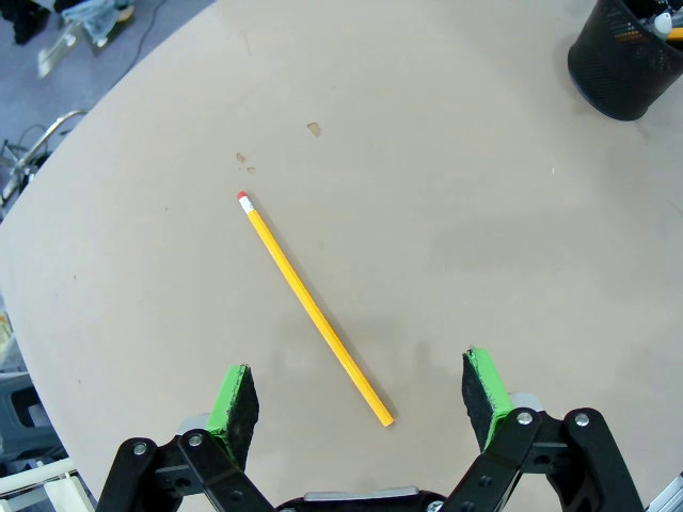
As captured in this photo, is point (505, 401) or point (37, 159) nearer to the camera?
point (505, 401)

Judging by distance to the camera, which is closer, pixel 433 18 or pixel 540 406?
pixel 540 406

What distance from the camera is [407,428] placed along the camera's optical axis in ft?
0.766

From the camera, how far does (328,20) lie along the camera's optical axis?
0.895ft

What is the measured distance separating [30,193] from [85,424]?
0.242m

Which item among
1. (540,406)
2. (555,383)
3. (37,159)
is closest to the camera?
(540,406)

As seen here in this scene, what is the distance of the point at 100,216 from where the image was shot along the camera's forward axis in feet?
0.945

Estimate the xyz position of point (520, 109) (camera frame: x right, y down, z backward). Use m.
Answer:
(0.128, -0.109, -0.242)

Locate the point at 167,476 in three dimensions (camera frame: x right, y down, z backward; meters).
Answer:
(-0.048, 0.060, -0.088)

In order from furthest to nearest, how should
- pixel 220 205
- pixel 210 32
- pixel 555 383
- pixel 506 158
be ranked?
pixel 210 32, pixel 220 205, pixel 506 158, pixel 555 383

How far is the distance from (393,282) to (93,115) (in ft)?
1.052

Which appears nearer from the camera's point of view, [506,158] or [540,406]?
[540,406]

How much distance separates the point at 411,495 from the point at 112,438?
302 millimetres

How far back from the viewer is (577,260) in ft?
0.740

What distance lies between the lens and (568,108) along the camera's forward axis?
236 millimetres

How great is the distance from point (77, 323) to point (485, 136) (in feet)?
1.190

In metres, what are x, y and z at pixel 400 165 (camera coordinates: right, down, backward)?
(0.040, -0.064, -0.251)

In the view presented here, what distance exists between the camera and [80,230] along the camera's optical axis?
0.291m

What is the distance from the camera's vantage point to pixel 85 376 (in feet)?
0.910

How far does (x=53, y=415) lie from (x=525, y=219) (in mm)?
442

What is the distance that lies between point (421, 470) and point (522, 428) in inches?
6.61

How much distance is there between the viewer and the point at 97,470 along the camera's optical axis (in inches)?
10.56

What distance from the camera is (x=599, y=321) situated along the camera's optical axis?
0.219m
